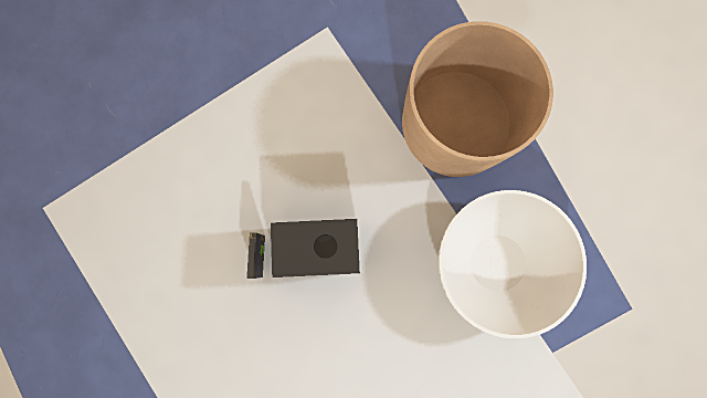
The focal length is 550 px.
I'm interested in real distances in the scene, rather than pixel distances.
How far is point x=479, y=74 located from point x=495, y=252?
roughly 18.9 cm
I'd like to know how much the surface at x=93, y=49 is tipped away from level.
roughly 0°
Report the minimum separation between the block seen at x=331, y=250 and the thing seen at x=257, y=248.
roughly 1.6 cm
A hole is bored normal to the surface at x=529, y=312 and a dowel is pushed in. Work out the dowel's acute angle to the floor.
roughly 40°
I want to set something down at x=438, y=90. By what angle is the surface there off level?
roughly 0°
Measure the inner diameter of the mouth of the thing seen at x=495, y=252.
roughly 13.2 cm
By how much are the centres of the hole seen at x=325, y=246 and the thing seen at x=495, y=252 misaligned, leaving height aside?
roughly 17.6 cm
